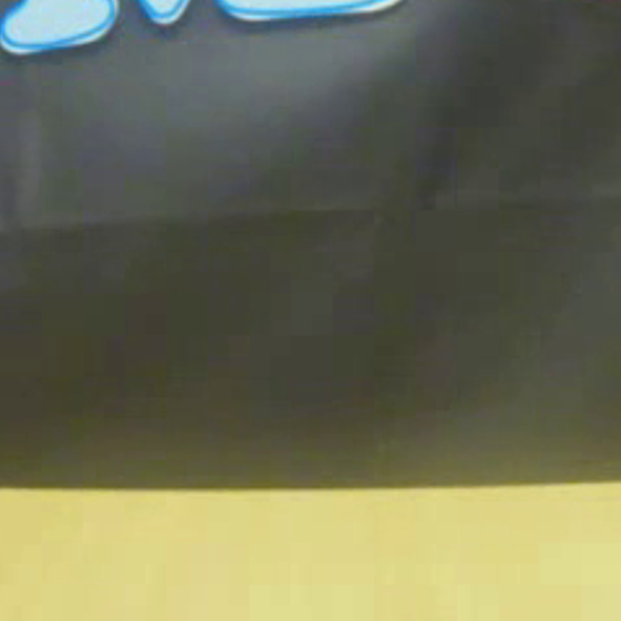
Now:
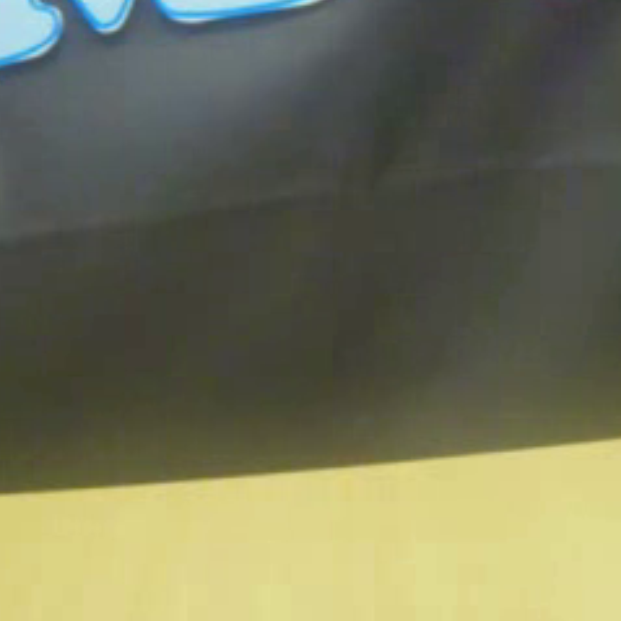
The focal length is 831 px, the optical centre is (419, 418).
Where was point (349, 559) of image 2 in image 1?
[373, 585]
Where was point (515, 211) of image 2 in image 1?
[565, 239]
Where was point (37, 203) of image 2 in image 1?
[77, 194]
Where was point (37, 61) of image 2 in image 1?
[89, 47]
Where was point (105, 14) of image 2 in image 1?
[163, 4]
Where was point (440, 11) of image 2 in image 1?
[506, 29]
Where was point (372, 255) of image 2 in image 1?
[416, 274]
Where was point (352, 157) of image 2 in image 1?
[404, 171]
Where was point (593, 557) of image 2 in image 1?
out of view
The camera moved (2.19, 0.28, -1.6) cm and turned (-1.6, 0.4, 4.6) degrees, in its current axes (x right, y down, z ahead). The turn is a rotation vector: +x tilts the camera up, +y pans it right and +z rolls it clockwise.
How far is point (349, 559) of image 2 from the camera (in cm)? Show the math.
Match in image 1: (373, 585)
Lens distortion: too large to triangulate
Depth ≈ 54.3 cm
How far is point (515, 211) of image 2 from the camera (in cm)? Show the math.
Match in image 1: (565, 239)
Lens distortion: too large to triangulate
Depth ≈ 73.3 cm
